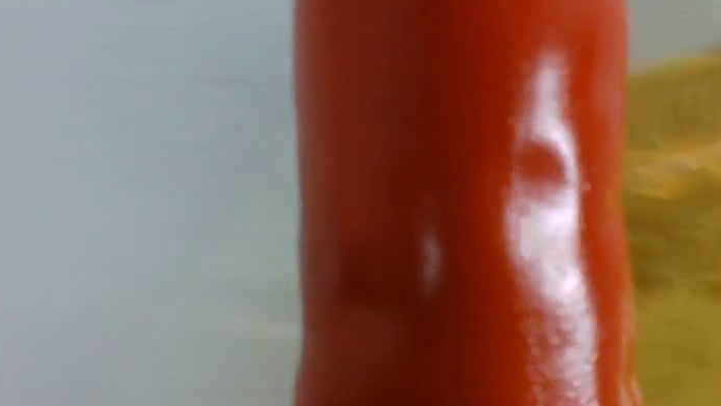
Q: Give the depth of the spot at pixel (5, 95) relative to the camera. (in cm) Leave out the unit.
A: 24.0
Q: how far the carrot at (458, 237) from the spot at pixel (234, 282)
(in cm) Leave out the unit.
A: 17.2
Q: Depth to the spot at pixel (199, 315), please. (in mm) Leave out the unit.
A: 248
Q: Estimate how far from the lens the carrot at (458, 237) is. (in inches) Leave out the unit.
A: 3.3
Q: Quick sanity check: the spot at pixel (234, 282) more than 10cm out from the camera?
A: yes
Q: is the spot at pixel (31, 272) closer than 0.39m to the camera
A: yes
